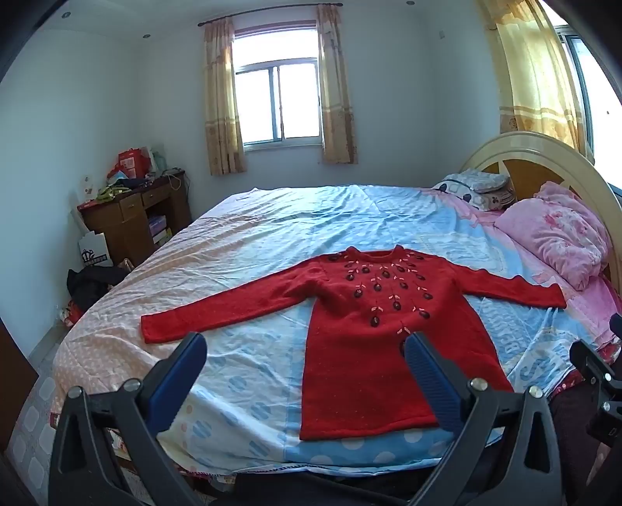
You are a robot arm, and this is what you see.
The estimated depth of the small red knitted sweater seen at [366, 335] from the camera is thirty-eight centimetres.
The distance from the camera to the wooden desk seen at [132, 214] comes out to one hundred fifty-three centimetres.
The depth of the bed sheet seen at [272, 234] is eighty-five centimetres.
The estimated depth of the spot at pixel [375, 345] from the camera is thirty-six centimetres.
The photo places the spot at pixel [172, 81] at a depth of one hundred seventy-nine centimetres.
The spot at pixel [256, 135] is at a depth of two hundred twenty-one centimetres.
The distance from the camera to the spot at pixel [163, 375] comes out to seven centimetres.
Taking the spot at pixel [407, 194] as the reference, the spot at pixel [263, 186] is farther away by one hundred four centimetres.
